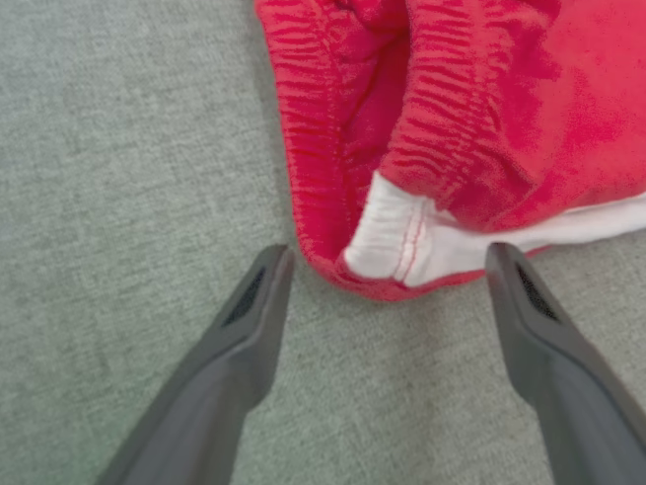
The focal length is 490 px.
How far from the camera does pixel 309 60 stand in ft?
0.410

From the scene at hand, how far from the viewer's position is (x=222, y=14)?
0.440 feet

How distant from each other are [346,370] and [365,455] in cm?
1.8

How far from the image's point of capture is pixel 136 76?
125 mm

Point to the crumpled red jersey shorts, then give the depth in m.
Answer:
(587, 40), 0.144 m

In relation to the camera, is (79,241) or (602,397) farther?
(79,241)

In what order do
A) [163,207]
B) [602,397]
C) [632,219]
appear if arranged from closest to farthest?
[602,397]
[163,207]
[632,219]

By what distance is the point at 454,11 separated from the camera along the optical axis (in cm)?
8.7

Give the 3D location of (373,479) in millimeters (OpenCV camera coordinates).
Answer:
(11, 49, 107)

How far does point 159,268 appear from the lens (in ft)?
0.363

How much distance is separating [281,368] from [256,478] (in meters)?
0.021

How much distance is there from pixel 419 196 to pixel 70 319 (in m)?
0.075

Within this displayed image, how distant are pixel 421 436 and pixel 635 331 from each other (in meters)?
0.077

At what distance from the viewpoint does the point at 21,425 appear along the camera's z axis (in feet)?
0.325

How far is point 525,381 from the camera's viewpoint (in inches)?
3.19

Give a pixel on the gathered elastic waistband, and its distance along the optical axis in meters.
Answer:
(437, 60), 0.083 meters

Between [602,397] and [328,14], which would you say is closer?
[602,397]

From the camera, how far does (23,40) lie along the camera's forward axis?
12.6 cm

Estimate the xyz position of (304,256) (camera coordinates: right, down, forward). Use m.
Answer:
(-0.004, 0.003, 0.115)

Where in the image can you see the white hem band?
(636, 214)
